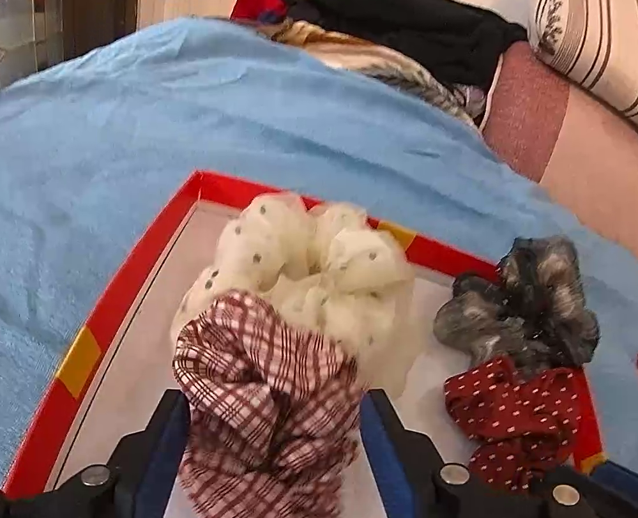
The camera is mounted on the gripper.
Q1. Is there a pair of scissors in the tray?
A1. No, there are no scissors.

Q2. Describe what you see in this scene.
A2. A shallow white tray with a red and yellow rim sits on a blue cloth, with fabric scrunchies in it and at its right edge: a plaid one, a cream dotted one, a grey one and a dark red one with pale spots. Dark gripper fingers reach in from the bottom around the plaid scrunchie. Folded fabrics and a patterned cushion or pillow are in the background.

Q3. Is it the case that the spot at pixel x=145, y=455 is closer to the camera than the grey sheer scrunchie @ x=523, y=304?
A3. yes

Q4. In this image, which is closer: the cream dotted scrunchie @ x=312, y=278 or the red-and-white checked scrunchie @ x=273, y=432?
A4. Between the red-and-white checked scrunchie @ x=273, y=432 and the cream dotted scrunchie @ x=312, y=278, the nearer to the camera turns out to be the red-and-white checked scrunchie.

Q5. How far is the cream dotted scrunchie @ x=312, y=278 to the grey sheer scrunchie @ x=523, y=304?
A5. A string stretched from the cream dotted scrunchie @ x=312, y=278 to the grey sheer scrunchie @ x=523, y=304 would measure 12.6 cm.

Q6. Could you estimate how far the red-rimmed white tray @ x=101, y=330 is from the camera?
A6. The red-rimmed white tray @ x=101, y=330 is at a depth of 14.1 cm.

